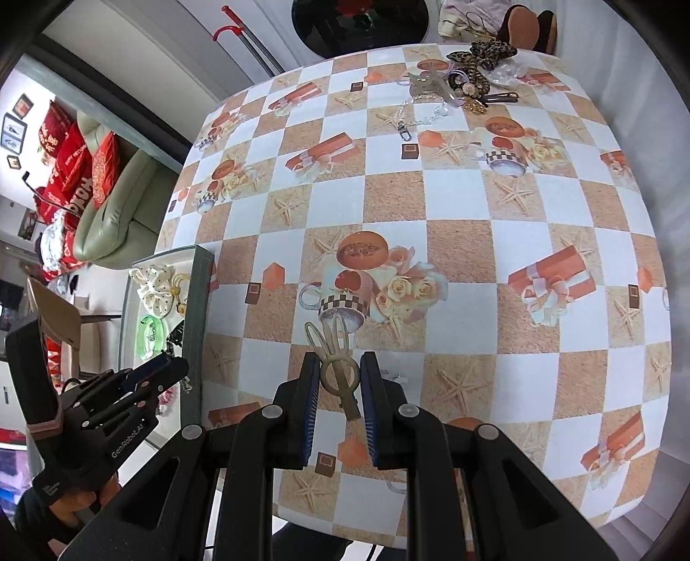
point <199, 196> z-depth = 39.2 centimetres.
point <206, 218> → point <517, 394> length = 45.7 centimetres.
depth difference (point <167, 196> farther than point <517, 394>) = 81.3 centimetres.
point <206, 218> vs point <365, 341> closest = Point <365, 341>.
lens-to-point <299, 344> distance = 26.5 centimetres.
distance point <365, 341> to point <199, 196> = 37.1 centimetres.
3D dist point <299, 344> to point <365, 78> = 40.9 centimetres.
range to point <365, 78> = 32.1 centimetres.
